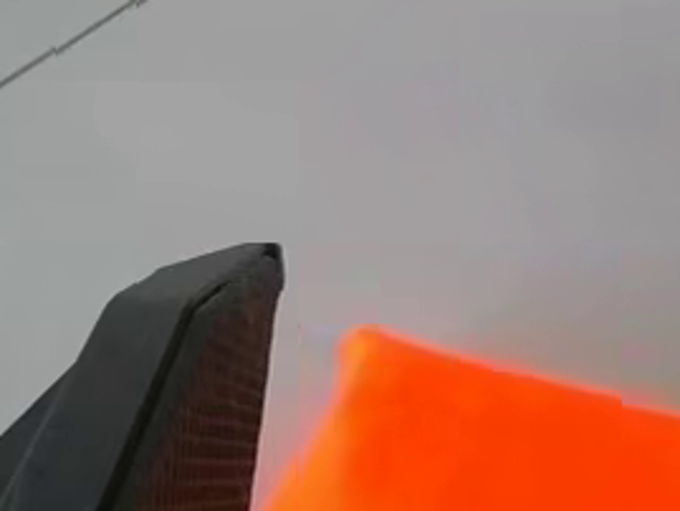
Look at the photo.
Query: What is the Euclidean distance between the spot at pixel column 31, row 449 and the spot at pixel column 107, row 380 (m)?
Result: Roughly 0.007 metres.
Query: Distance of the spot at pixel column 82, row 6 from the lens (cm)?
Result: Roughly 33.2 centimetres.
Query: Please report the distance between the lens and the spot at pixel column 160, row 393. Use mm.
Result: Roughly 72 millimetres.
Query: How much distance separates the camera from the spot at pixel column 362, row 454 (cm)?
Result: Roughly 19.5 centimetres.
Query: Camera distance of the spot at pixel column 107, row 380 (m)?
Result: Roughly 0.073 metres.
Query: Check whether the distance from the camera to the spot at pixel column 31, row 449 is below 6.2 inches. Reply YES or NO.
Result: YES.
